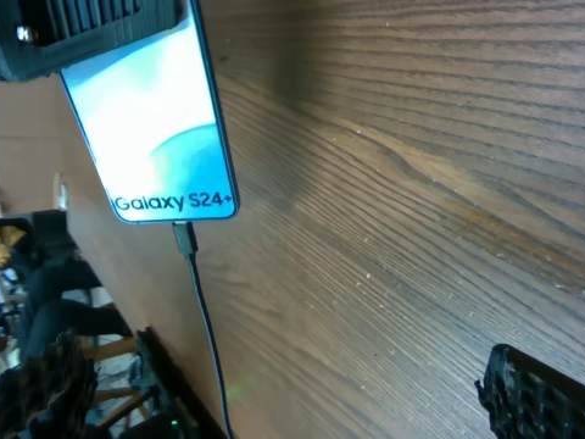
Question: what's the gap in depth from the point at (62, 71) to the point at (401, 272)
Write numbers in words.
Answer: four centimetres

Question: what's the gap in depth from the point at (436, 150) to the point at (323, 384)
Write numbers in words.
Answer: nine centimetres

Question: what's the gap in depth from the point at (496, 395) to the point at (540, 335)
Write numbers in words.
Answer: nine centimetres

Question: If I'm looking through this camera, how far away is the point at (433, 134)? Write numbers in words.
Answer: twenty centimetres

